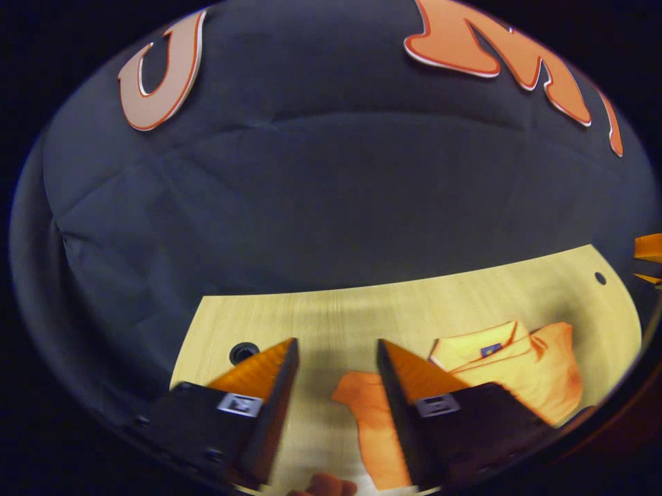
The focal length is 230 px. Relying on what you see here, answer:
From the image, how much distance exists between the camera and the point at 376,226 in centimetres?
30.8

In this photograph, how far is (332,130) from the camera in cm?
21.7

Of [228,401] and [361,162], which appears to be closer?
[228,401]

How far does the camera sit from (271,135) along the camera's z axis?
0.218 metres

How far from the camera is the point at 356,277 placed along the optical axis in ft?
1.287

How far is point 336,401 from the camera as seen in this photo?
10.09 inches

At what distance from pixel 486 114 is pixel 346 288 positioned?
0.408m

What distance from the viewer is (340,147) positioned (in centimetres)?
23.2

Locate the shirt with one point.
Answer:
(517,365)

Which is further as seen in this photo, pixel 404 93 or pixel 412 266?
pixel 412 266

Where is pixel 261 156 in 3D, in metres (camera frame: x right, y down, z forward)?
(-0.084, -0.125, 0.236)

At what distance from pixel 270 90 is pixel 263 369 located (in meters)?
0.281

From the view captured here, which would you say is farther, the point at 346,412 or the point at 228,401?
the point at 346,412

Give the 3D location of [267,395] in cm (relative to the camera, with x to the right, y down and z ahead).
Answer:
(-2.8, 7.2, 7.3)

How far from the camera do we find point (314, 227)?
308mm

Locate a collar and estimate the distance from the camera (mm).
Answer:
(476, 344), 279 mm

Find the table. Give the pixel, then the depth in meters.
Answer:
[352,317], 0.388 meters

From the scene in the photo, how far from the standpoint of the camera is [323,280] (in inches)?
15.31

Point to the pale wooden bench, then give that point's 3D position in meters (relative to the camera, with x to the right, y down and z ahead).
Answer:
(378, 310), at (0.089, 0.132, 0.389)

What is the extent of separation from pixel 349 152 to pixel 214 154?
17.1cm

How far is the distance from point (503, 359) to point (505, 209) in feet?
0.948
